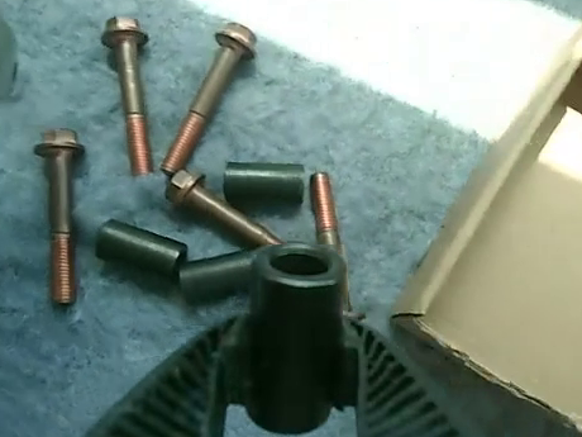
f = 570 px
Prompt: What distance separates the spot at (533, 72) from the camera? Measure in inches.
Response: Somewhere near 10.8 in.

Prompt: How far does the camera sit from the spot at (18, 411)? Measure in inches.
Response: That's 9.4 in.

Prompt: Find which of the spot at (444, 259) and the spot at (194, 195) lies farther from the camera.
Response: The spot at (194, 195) is farther.

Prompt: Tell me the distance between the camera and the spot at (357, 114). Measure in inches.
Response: Roughly 10.6 in.

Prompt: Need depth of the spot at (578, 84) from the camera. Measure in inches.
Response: 10.7 in, roughly.

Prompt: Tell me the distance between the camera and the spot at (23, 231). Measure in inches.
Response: It's roughly 10.1 in from the lens.

